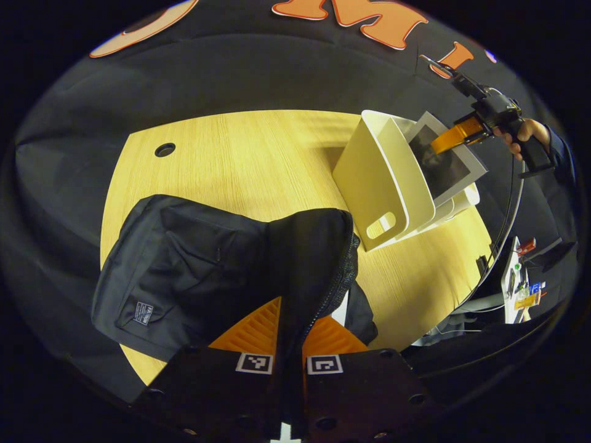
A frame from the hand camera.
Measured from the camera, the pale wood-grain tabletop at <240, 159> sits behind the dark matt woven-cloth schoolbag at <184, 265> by 167 millimetres.
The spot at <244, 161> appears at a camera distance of 425 millimetres.
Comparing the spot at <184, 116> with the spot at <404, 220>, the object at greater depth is the spot at <184, 116>.
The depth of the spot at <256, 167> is 424 millimetres.
